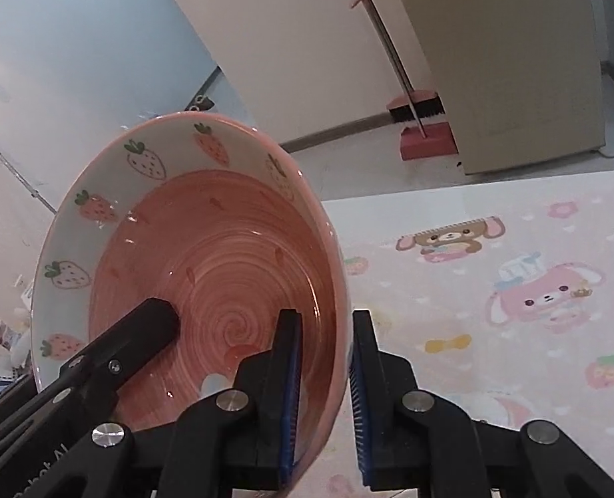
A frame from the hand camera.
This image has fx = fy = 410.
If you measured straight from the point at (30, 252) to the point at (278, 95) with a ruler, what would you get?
Taking depth into account, the point at (30, 252) and the point at (278, 95) are 64.1 in apart.
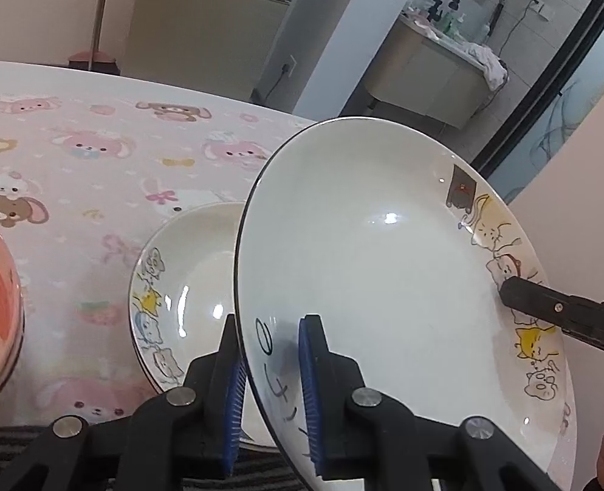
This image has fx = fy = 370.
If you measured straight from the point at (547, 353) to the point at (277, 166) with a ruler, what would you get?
Taking depth into account, the point at (547, 353) and the point at (277, 166) are 7.4 in apart.
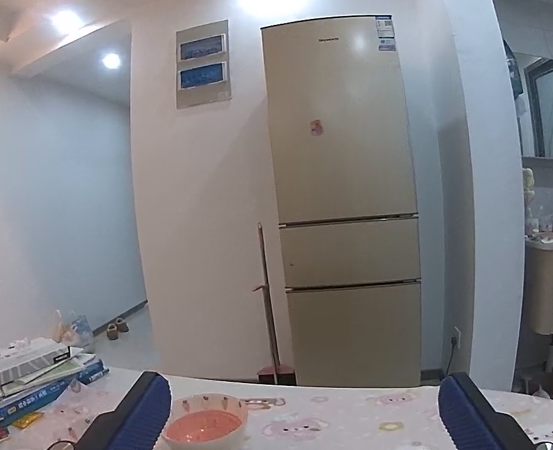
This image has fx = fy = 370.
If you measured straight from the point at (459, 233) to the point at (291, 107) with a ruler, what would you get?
Taking depth into account, the point at (459, 233) and the point at (291, 107) are 36.1 in apart.
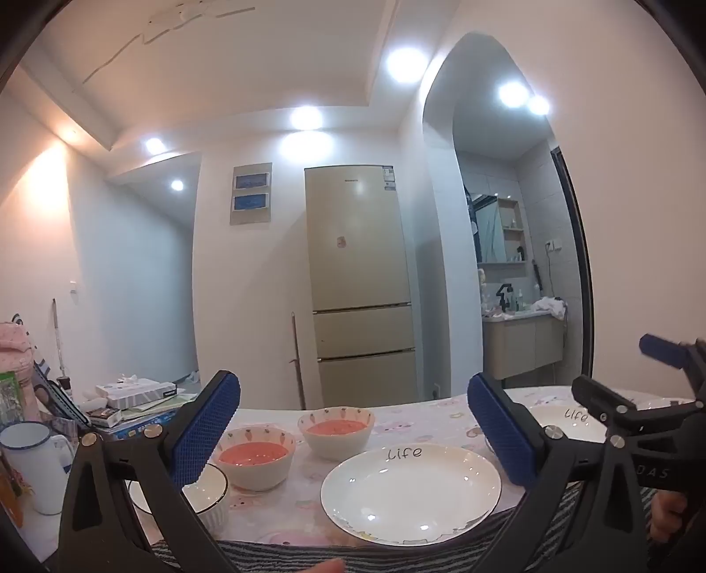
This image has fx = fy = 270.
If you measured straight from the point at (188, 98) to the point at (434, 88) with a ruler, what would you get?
Taking depth into account, the point at (188, 98) and the point at (434, 88) are 70.2 in apart.
